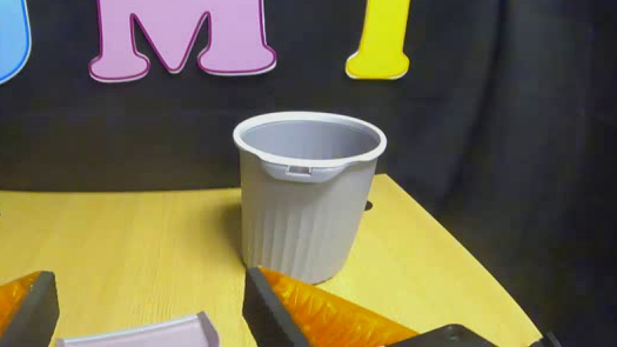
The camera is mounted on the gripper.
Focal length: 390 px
**Find the ribbed grey garbage bin and give the pixel.**
(308, 195)

**Determine the distance from the wooden desktop seen at (120, 247) to the spot at pixel (71, 264). (in mm)**
76 millimetres

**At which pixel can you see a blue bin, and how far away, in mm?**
I can't answer that: there isn't a blue bin in the photo.

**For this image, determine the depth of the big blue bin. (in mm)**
I can't find the big blue bin in this picture.

